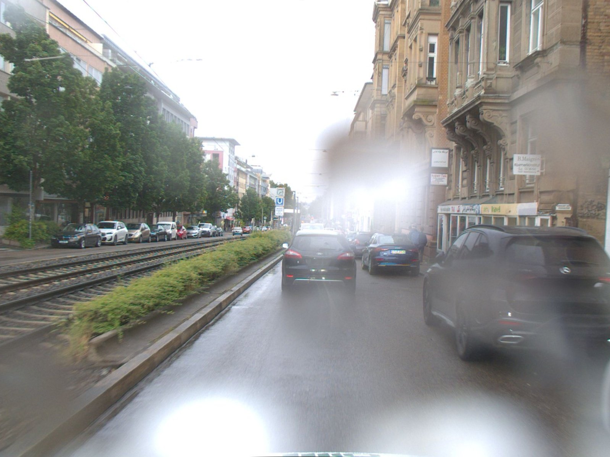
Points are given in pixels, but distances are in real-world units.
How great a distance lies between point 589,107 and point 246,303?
9855 mm

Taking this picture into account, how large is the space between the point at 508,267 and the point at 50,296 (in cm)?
901

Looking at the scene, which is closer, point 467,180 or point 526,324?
point 526,324

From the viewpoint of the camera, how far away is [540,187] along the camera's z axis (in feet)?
53.2

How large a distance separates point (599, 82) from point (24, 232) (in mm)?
30069

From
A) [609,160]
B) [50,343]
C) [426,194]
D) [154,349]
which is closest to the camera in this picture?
[154,349]

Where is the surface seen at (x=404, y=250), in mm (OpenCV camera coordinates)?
(3424, 737, 21220)

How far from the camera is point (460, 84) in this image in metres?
21.9

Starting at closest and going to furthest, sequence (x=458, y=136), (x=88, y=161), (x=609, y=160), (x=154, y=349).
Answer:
(x=154, y=349), (x=609, y=160), (x=458, y=136), (x=88, y=161)

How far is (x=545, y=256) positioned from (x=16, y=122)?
34.3 metres

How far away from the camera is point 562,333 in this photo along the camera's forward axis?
6.23 metres

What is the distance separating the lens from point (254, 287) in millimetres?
14275

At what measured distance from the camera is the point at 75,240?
1409 inches

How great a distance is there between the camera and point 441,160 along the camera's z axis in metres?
26.8

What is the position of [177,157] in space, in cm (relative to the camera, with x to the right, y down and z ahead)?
(-1354, -723, 6513)

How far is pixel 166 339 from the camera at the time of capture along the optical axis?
7.12 metres

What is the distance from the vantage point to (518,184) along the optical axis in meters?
17.9

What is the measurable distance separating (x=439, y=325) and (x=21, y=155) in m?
29.8

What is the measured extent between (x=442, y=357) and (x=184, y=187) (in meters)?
60.6

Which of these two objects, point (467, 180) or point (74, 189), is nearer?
point (467, 180)

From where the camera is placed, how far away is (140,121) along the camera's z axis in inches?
2031

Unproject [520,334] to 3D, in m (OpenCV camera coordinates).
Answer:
(2.35, 1.10, 6.72)

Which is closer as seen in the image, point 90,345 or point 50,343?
point 90,345
